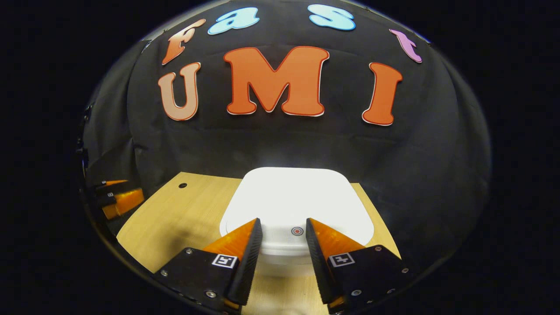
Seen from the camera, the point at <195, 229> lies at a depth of thirty-eight centimetres.
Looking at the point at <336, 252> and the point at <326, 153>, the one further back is the point at <326, 153>.
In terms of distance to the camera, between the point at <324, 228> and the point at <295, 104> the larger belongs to the point at <295, 104>.
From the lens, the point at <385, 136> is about forty-four centimetres away.
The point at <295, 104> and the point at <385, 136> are thirty-nine centimetres apart.
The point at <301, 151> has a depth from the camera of fifty-four centimetres.
